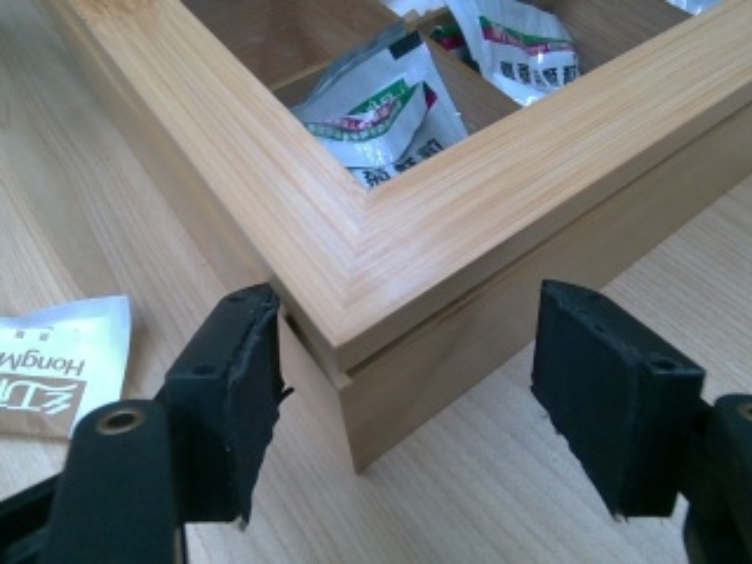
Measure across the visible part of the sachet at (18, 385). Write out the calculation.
True size: about 4.0 cm
Endpoints: (18, 316), (18, 433)
Size in pixels = 433 - 316 = 117 px
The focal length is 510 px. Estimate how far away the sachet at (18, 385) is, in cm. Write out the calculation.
Distance = focal length * true size / size in pixels = 510 * 4.0 / 117 = 17.4 cm
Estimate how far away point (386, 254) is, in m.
0.094
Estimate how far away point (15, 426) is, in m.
0.162
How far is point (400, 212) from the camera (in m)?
0.099
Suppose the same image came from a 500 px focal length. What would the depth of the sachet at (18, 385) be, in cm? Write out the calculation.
Distance = focal length * true size / size in pixels = 500 * 4.0 / 117 = 17.1 cm
